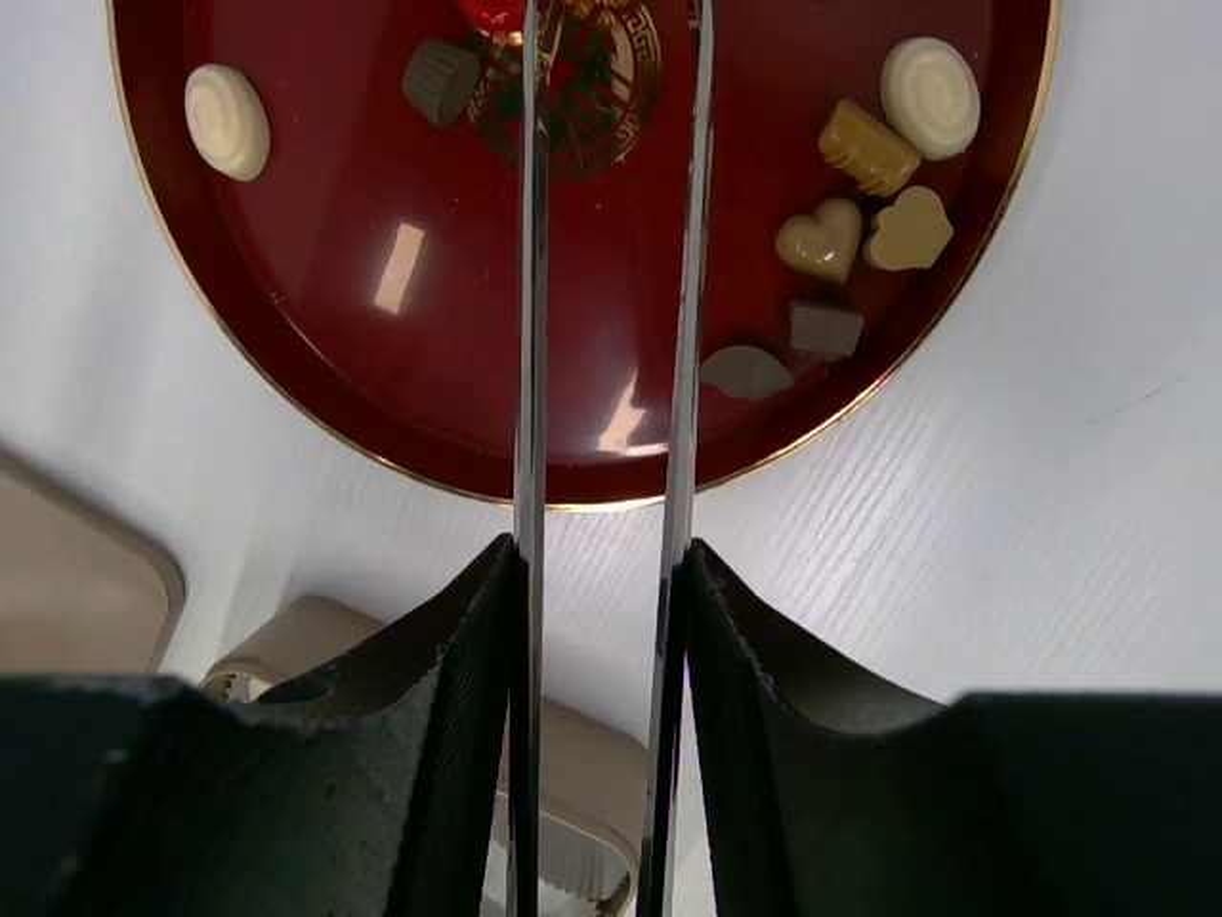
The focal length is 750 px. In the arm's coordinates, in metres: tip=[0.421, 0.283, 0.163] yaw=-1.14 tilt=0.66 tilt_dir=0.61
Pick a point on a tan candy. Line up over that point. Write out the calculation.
Tan candy: at (860, 144)
Where the gripper would land: (657, 426)
Offset right in the image ≈ 0.064 m
Offset up in the image ≈ 0.095 m
Image right, in the arm's axes = (cos(yaw), sin(yaw)) = (cos(-1.14), sin(-1.14)) = (0.418, -0.909)
Image up, in the arm's axes = (-sin(yaw), cos(yaw)) = (0.909, 0.418)
Move = offset right · image right + offset up · image up = 0.064 · (0.418, -0.909) + 0.095 · (0.909, 0.418) = (0.113, -0.018) m
New position = tip + move = (0.421, 0.283) + (0.113, -0.018) = (0.534, 0.265) m
Length of the move = √(0.113² + (-0.018)²) = 0.114 m
Lined up already (within 0.02 m)? 0.114 ≥ 0.02, so no
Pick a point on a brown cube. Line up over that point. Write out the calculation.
Brown cube: at (821, 329)
Where the gripper would land: (657, 426)
Offset right in the image ≈ 0.055 m
Offset up in the image ≈ 0.039 m
Image right, in the arm's axes = (cos(yaw), sin(yaw)) = (cos(-1.14), sin(-1.14)) = (0.418, -0.909)
Image up, in the arm's axes = (-sin(yaw), cos(yaw)) = (0.909, 0.418)
Move = offset right · image right + offset up · image up = 0.055 · (0.418, -0.909) + 0.039 · (0.909, 0.418) = (0.058, -0.034) m
New position = tip + move = (0.421, 0.283) + (0.058, -0.034) = (0.479, 0.249) m
Length of the move = √(0.058² + (-0.034)²) = 0.067 m
Lined up already (within 0.02 m)? 0.067 ≥ 0.02, so no
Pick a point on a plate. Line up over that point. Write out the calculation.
Plate: at (358, 268)
Where the gripper would land: (657, 426)
Offset right in the image ≈ -0.115 m
Offset up in the image ≈ 0.057 m
Image right, in the arm's axes = (cos(yaw), sin(yaw)) = (cos(-1.14), sin(-1.14)) = (0.418, -0.909)
Image up, in the arm's axes = (-sin(yaw), cos(yaw)) = (0.909, 0.418)
Move = offset right · image right + offset up · image up = -0.115 · (0.418, -0.909) + 0.057 · (0.909, 0.418) = (0.004, 0.128) m
New position = tip + move = (0.421, 0.283) + (0.004, 0.128) = (0.425, 0.411) m
Length of the move = √(0.004² + 0.128²) = 0.128 m
Lined up already (within 0.02 m)? 0.128 ≥ 0.02, so no
